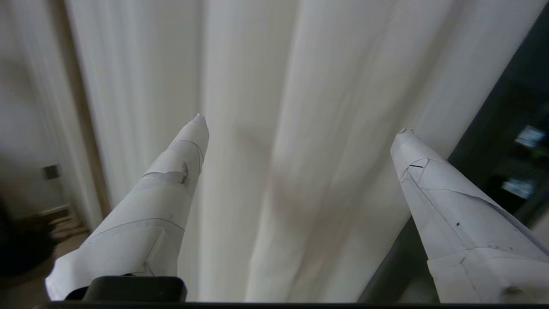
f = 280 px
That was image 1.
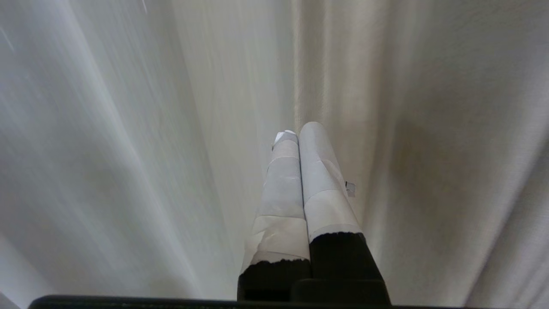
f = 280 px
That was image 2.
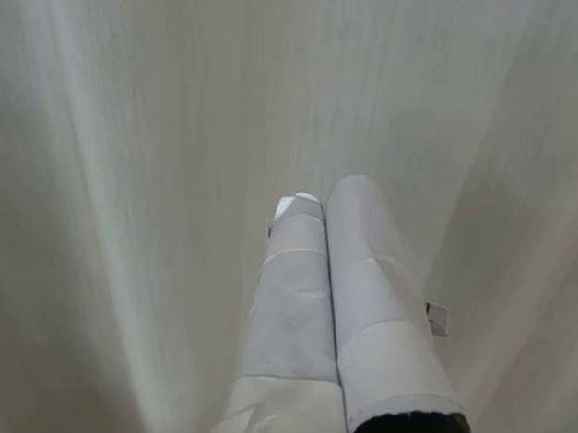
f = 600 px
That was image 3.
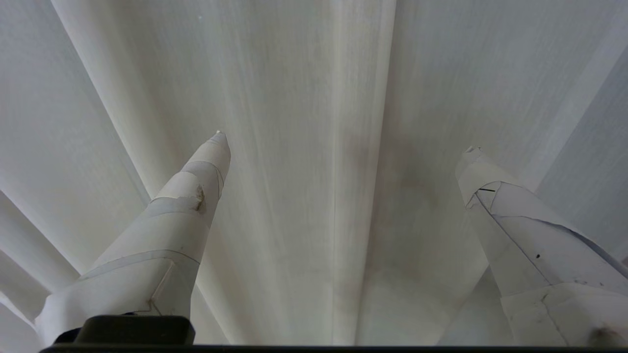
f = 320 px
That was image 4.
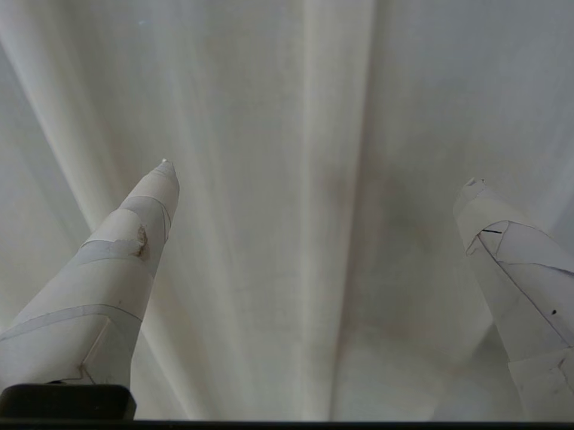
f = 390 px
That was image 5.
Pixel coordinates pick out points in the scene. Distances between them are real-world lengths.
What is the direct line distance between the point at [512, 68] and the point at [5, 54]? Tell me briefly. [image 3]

They're about 0.12 meters apart.

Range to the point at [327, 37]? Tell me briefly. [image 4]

About 0.16 meters.

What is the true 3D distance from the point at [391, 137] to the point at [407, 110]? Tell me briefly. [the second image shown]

I get 0.03 meters.

